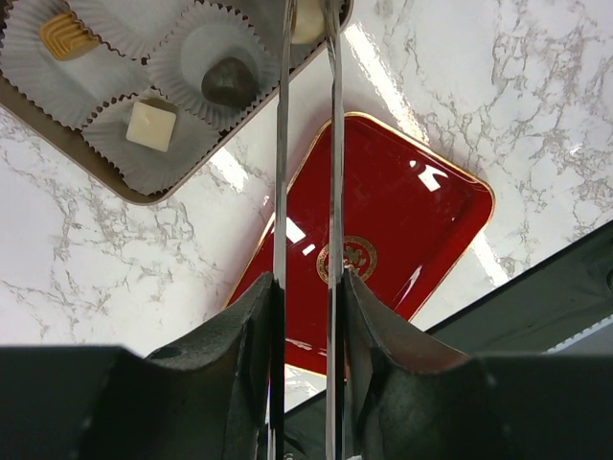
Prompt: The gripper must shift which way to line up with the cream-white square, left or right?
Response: Left.

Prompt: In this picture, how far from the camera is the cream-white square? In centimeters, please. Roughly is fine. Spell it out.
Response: Twenty-five centimetres.

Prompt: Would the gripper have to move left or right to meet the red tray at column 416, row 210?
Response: Right.

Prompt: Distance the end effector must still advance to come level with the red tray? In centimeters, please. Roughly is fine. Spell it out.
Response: Fourteen centimetres.

